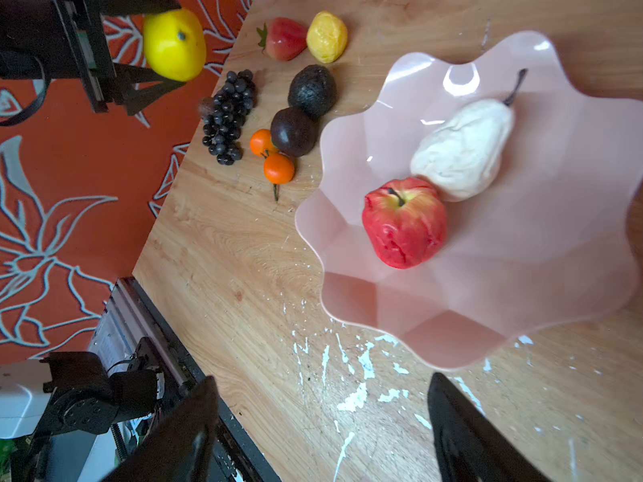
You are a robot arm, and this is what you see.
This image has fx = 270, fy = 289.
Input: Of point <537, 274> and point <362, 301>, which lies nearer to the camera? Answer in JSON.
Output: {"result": "point <537, 274>"}
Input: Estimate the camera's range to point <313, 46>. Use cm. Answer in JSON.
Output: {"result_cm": 38.3}
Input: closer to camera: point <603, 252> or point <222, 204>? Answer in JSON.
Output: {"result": "point <603, 252>"}
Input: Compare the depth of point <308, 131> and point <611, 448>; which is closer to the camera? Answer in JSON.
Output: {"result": "point <611, 448>"}
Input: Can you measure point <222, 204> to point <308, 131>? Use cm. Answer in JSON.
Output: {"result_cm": 21.3}
